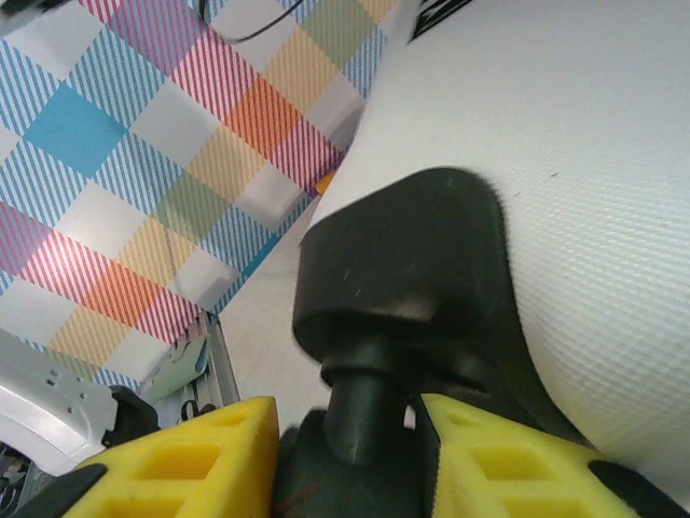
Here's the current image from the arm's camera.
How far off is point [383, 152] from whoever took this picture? Along the camera's viewing axis, point [383, 152] is 11.3 cm out.
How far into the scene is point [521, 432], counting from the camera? Point [521, 432] is at a depth of 7.3 cm.
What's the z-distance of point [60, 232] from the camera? The estimated depth of point [60, 232] from the camera is 58.2 cm.
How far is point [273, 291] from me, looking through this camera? The camera is separated from point [273, 291] by 58.4 cm.
